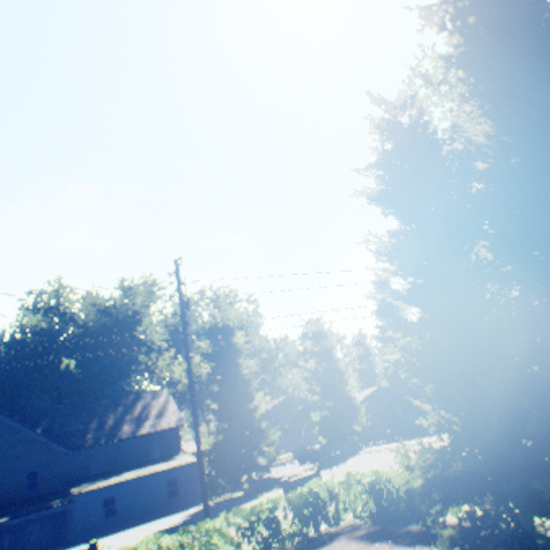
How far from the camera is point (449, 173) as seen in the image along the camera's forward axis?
43.4 feet

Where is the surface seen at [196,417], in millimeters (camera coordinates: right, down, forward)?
(-2923, 5476, 22767)

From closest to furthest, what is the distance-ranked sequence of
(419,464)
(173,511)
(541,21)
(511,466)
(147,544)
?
1. (541,21)
2. (511,466)
3. (419,464)
4. (147,544)
5. (173,511)

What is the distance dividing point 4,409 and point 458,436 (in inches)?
2535

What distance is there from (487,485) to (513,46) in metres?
9.77

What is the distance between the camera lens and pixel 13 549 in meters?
49.4

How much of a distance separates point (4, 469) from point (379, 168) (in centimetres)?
4820

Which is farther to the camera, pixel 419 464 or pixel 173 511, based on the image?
pixel 173 511

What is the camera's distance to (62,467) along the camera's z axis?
52.3 metres

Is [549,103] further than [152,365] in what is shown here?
No

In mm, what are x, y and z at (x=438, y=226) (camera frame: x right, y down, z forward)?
(4154, -1234, 12634)

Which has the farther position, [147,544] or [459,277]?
[147,544]

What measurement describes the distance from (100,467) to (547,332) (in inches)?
2416

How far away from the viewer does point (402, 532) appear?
18.4 metres

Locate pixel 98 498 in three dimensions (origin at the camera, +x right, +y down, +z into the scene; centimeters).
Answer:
(-1360, 1743, 4810)

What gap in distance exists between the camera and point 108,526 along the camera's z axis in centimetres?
4781

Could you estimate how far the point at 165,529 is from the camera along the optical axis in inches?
1520

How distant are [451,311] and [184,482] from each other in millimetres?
43439

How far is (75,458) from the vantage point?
52936 mm

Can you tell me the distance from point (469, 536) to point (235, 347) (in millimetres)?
39781

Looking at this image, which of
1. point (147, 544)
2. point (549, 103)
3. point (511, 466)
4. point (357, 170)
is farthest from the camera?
point (147, 544)

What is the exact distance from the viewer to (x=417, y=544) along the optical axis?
1648 centimetres

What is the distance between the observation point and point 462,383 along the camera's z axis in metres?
12.4
